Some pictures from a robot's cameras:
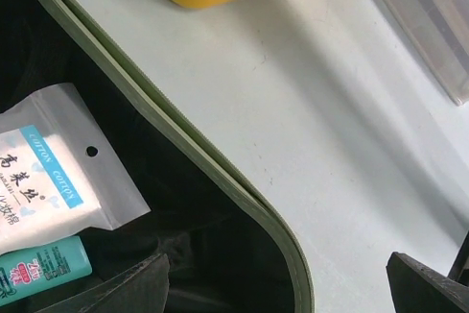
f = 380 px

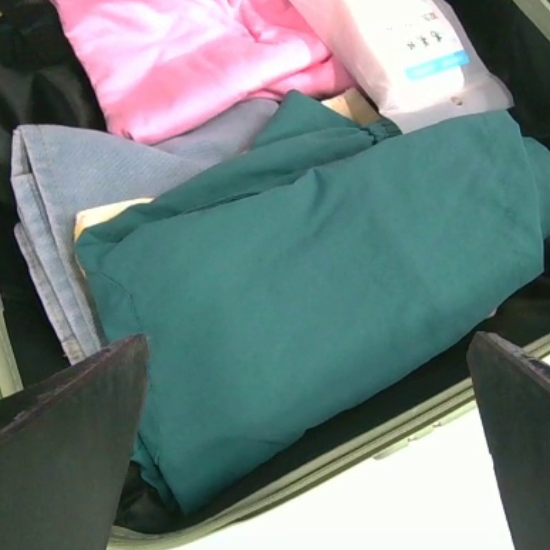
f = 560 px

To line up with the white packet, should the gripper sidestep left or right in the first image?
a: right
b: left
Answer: b
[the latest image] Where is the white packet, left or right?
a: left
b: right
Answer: b
